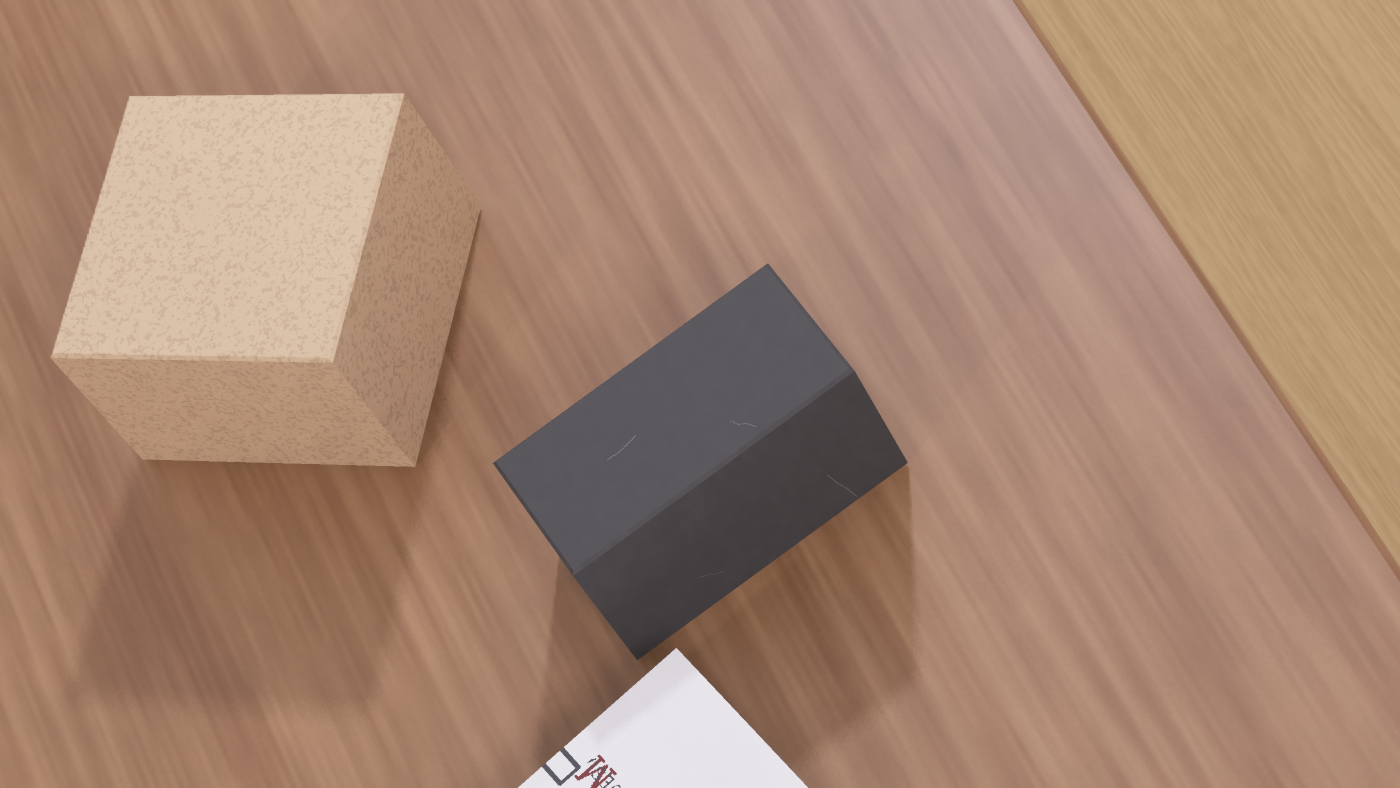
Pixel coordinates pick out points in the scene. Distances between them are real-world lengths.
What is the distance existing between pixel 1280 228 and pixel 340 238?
87.9 centimetres

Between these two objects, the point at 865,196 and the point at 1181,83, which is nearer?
the point at 865,196

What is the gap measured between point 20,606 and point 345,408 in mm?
101

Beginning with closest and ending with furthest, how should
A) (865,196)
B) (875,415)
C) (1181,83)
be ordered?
(875,415) → (865,196) → (1181,83)

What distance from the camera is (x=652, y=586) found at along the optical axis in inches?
34.86

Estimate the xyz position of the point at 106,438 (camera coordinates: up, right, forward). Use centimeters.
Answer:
(-1.1, -14.3, 98.1)

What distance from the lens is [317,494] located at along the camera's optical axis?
0.953m

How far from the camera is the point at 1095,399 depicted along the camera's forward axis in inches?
35.36

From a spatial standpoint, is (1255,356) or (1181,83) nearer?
(1255,356)

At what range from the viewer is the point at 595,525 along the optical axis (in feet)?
2.857

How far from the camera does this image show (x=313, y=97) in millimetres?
945

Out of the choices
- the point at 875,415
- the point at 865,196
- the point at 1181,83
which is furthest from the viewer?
the point at 1181,83

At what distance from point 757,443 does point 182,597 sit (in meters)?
0.161

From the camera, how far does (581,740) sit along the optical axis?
34.38 inches

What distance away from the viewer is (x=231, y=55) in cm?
102.8

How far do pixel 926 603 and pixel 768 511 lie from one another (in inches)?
1.57

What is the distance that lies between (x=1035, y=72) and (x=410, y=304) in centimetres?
15.5

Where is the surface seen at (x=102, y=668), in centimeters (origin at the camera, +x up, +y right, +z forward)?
(-6.4, -14.0, 94.8)

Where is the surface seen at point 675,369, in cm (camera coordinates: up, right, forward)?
(0.5, -0.5, 88.4)

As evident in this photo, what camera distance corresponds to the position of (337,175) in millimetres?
931

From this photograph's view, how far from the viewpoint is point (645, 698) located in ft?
2.865

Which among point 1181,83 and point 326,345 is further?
point 1181,83

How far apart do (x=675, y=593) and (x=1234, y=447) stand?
0.126m
